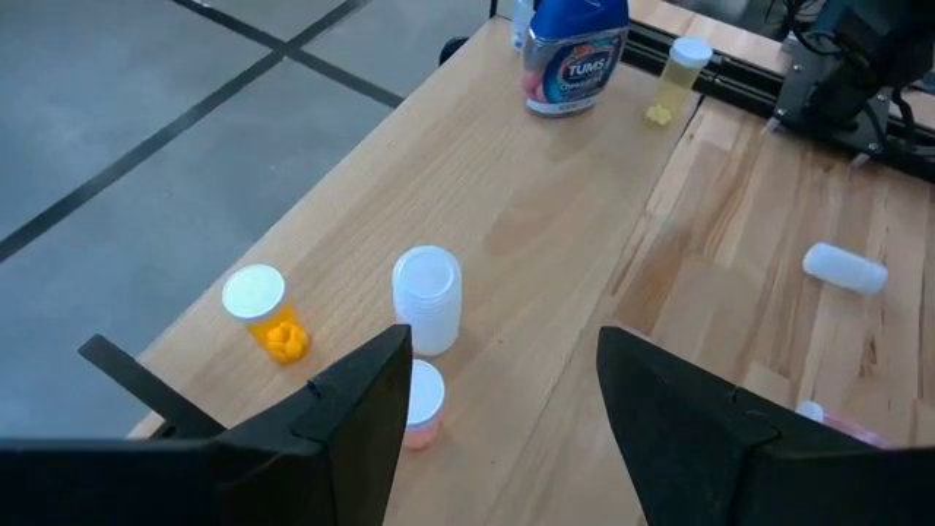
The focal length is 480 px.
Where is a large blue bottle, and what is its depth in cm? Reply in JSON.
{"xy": [576, 59], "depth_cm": 31.9}
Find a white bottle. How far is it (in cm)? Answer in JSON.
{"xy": [425, 297], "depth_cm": 20.8}
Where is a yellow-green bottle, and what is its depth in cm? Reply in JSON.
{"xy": [675, 76], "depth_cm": 33.6}
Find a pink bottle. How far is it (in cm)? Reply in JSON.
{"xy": [421, 405], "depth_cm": 18.2}
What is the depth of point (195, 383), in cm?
24.2
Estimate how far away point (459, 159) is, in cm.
33.4
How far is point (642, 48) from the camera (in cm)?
64.7
